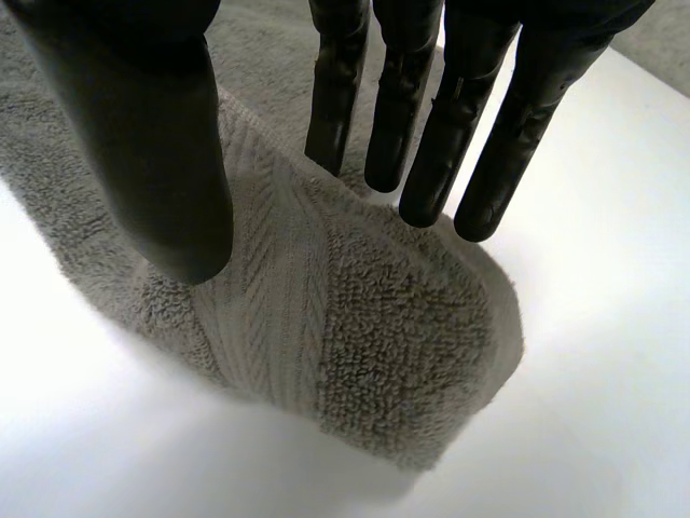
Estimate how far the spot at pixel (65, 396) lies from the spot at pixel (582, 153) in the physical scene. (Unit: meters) ~0.39 m
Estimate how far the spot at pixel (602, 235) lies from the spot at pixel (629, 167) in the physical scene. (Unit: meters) ~0.13 m
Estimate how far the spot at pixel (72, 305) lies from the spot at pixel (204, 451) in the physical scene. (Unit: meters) ~0.07 m
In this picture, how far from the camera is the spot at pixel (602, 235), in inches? About 11 in from the camera.
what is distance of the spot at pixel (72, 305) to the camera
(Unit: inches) Looks like 6 in.
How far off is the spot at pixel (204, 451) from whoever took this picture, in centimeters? I'd say 15 cm.
